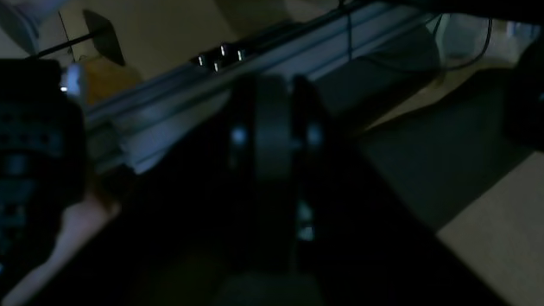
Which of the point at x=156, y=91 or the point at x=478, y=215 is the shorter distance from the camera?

point at x=156, y=91

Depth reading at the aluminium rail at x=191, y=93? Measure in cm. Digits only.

46

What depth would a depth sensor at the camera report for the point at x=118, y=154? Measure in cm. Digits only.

43

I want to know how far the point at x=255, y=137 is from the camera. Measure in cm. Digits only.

9

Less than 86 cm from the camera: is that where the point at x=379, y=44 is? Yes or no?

yes

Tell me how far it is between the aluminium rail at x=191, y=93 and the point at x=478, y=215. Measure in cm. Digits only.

99

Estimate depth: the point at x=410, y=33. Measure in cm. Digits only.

63

